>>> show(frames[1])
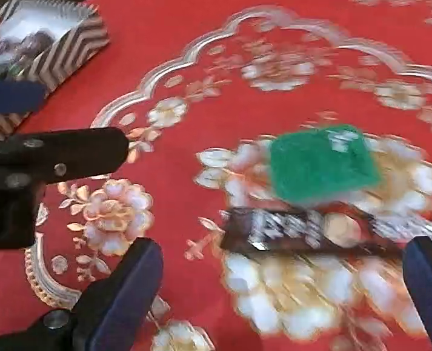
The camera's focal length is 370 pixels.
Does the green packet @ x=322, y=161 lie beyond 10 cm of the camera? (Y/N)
Y
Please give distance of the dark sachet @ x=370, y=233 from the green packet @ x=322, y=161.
4.3 cm
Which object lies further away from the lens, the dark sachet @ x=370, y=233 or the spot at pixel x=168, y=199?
the spot at pixel x=168, y=199
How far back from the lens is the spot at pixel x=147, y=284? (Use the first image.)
10.9 cm
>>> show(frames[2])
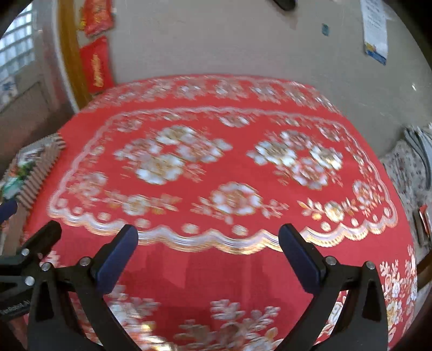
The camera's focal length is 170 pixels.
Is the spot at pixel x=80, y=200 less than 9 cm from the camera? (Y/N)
N
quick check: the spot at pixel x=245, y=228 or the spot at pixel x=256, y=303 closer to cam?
the spot at pixel x=256, y=303
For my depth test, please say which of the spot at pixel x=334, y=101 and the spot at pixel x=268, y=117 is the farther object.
the spot at pixel x=334, y=101
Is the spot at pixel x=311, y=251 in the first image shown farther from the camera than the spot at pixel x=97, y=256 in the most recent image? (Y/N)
Y
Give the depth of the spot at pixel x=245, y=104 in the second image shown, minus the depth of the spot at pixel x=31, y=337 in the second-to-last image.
25.8 cm
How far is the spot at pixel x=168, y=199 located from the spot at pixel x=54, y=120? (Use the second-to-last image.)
13.8 cm
